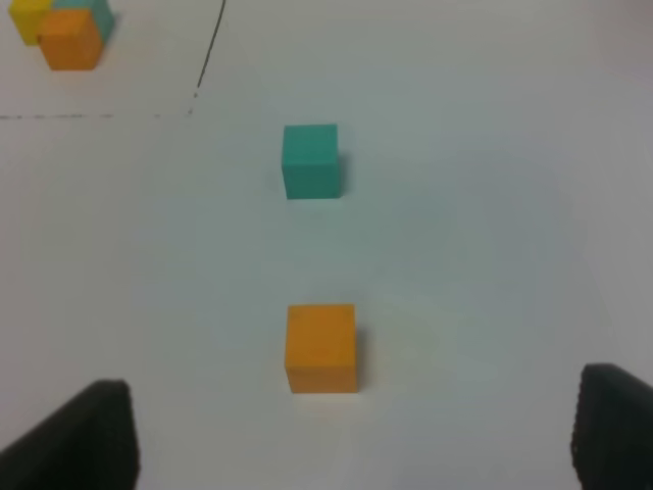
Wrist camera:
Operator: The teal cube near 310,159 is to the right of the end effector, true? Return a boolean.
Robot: false
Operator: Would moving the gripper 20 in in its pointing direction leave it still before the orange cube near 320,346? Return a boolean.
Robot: false
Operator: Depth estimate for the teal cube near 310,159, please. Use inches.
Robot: around 17.4 in
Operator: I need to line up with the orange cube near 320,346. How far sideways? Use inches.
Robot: 0.2 in left
